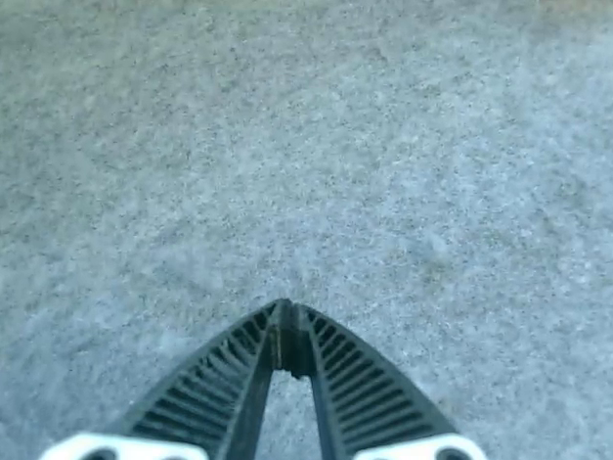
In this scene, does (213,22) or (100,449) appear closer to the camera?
(100,449)

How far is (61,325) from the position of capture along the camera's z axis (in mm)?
193

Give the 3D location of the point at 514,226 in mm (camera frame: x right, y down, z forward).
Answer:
(88, -1, 184)

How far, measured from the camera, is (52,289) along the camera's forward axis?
0.204 meters

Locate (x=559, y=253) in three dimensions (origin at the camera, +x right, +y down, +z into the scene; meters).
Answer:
(0.102, 0.010, 0.175)

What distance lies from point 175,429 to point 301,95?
0.198m

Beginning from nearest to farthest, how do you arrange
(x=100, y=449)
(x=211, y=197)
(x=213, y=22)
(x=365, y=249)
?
(x=100, y=449) → (x=365, y=249) → (x=211, y=197) → (x=213, y=22)

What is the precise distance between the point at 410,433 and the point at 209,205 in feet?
0.518

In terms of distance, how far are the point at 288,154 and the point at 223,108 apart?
0.053 m

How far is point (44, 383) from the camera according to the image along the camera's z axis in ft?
0.593

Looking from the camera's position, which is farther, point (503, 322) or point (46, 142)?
point (46, 142)

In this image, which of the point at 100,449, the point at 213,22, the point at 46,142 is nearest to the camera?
the point at 100,449

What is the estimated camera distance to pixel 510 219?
0.611ft

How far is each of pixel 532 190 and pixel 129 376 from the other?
7.30 inches

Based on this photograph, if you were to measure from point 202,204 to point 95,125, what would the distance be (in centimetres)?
9.3

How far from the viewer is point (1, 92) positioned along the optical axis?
28.5 centimetres

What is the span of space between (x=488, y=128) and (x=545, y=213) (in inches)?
2.05

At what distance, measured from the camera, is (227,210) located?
0.692 feet

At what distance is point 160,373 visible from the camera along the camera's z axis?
0.576ft

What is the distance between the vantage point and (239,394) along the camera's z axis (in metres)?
0.090

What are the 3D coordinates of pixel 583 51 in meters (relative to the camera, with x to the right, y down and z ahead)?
(0.146, -0.094, 0.229)

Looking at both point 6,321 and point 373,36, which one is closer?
point 6,321

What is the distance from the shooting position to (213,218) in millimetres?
210
